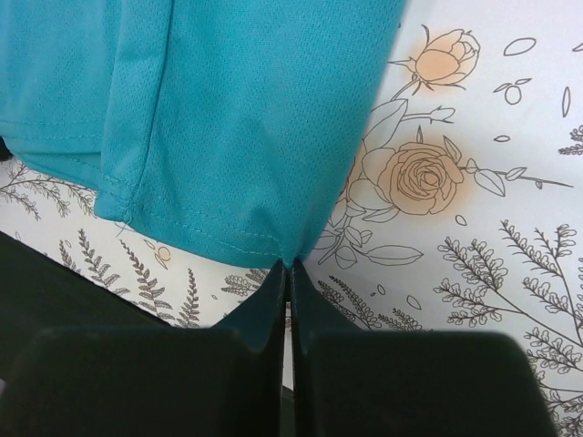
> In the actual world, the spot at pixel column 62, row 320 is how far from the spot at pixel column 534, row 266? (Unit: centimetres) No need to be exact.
Best guess: 25 centimetres.
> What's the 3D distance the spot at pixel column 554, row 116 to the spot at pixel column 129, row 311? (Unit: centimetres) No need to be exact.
21 centimetres
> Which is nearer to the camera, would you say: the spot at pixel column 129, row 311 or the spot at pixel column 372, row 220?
It's the spot at pixel column 372, row 220.
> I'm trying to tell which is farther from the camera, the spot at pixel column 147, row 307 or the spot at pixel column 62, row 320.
The spot at pixel column 62, row 320 is the farther one.
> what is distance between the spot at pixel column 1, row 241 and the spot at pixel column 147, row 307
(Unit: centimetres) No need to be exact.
Straight line: 12 centimetres.
